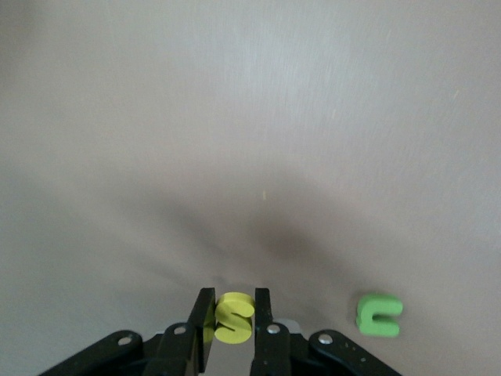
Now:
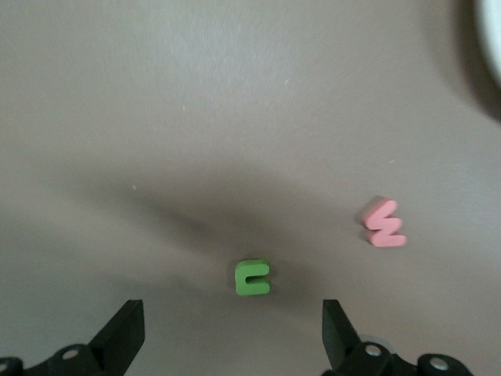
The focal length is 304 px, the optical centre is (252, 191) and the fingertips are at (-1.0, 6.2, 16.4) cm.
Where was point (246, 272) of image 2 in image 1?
[375, 307]
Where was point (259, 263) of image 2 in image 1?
[390, 300]
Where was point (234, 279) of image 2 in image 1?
[357, 312]
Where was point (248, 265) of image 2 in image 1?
[377, 299]
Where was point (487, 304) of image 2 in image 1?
out of view
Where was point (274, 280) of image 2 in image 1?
[400, 322]
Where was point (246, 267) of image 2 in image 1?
[374, 301]
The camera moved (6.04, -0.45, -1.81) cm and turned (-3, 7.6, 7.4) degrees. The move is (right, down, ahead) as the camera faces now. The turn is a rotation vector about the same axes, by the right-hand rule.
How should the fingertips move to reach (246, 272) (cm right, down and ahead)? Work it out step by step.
Same point in image 1: (375, 307)
Lens distortion: small
Corrected for the turn = (375, 307) rotated by (3, -7.6, -7.4) degrees = (341, 271)
Parallax in x = 341 - 246 = 95 px
Pixels from centre = 341 - 252 = 89 px
Depth = (focal length * move right - pixels from centre * move ahead) / parallax = (304 * 6.04 - 89 * (-1.81)) / 95 = (1836.16 - (-161.09)) / 95 = 1997.25 / 95 = 21.0 cm
Right of the camera = (x - centre x) * depth / focal length = (246 - 252) * 21.0 / 304 = -0.4 cm
Down from the camera = (y - centre y) * depth / focal length = (272 - 191) * 21.0 / 304 = 5.6 cm
From the fingertips = (right, down, depth) - fingertips = (-0.4, 5.6, 21.0) - (-1.0, 6.2, 16.4) = (0.6, -0.6, 4.6) cm
If I closed now, would that point be between the fingertips? no
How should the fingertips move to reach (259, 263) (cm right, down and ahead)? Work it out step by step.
Same point in image 1: (390, 300)
Lens distortion: small
Corrected for the turn = (390, 300) rotated by (3, -7.6, -7.4) degrees = (353, 263)
Parallax in x = 353 - 259 = 94 px
Pixels from centre = 353 - 252 = 101 px
Depth = (focal length * move right - pixels from centre * move ahead) / parallax = (304 * 6.04 - 101 * (-1.81)) / 94 = (1836.16 - (-182.81)) / 94 = 2018.97 / 94 = 21.5 cm
Right of the camera = (x - centre x) * depth / focal length = (259 - 252) * 21.5 / 304 = 0.5 cm
Down from the camera = (y - centre y) * depth / focal length = (263 - 191) * 21.5 / 304 = 5.1 cm
From the fingertips = (right, down, depth) - fingertips = (0.5, 5.1, 21.5) - (-1.0, 6.2, 16.4) = (1.5, -1.1, 5.1) cm
If I closed now, would that point be between the fingertips? no
